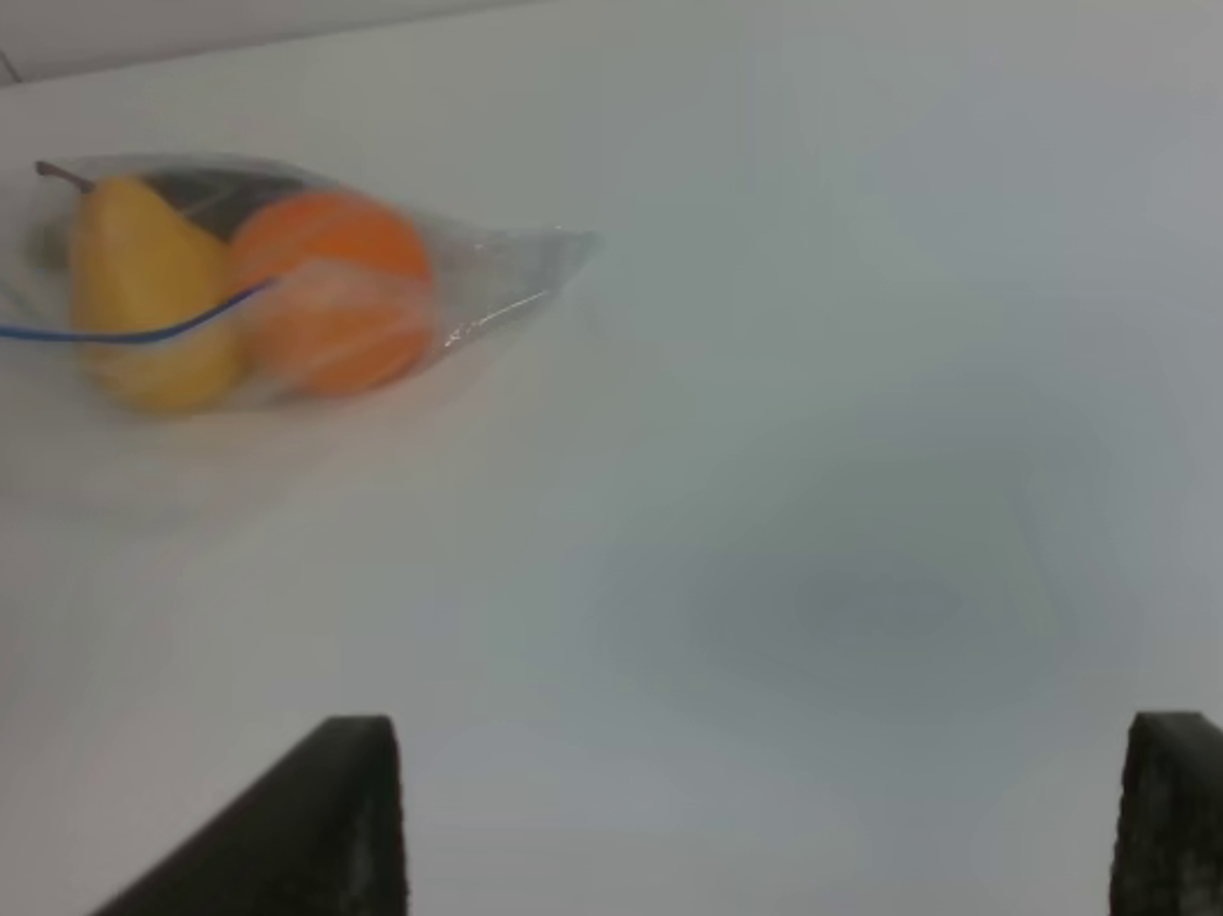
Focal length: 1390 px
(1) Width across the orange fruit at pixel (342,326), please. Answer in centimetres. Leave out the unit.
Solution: 6.4
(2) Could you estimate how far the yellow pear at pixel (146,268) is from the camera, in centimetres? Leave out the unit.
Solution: 50.9
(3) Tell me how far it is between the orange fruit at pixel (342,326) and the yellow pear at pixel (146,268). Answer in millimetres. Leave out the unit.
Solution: 72
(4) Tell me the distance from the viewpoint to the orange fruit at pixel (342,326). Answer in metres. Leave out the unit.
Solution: 0.512
